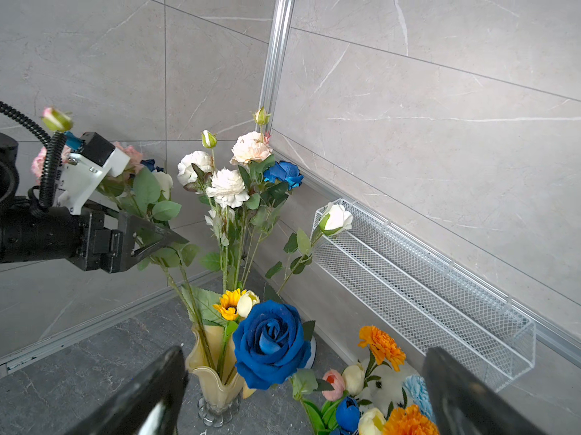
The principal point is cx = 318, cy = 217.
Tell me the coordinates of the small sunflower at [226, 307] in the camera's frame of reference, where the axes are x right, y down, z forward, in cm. (-15.7, 15.8, 46.1)
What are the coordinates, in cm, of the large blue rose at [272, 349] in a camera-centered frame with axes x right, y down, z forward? (-3.1, 10.6, 20.9)
